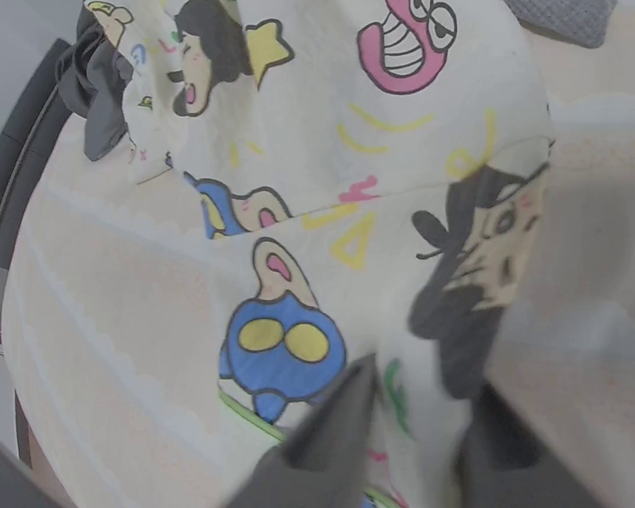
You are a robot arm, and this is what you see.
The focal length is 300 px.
Query: Find the depth of pixel (144, 240). Use a full sentence.
Result: The distance between the lens and pixel (144, 240) is 170 millimeters.
Query: How far does the camera sit from pixel (630, 327)? Use a full sentence.
Result: Pixel (630, 327) has a depth from the camera of 50 millimeters.
Query: distance from camera to pixel (556, 95)? Use a full sentence.
Result: In this image, the depth of pixel (556, 95) is roughly 71 millimeters.
Query: the depth at pixel (634, 227)? Use a full sentence.
Result: The camera sees pixel (634, 227) at a depth of 53 millimeters.
Query: At what distance from the camera does pixel (539, 378) appear? Use a full sentence.
Result: Pixel (539, 378) is at a depth of 61 millimeters.
Query: Are the camera and pixel (560, 139) separated by more than 55 millimeters? Reply YES or NO.
Result: YES.
Query: How far is pixel (580, 56) away from pixel (556, 95)? Use a full sentence.
Result: Taking depth into account, pixel (580, 56) and pixel (556, 95) are 24 millimeters apart.
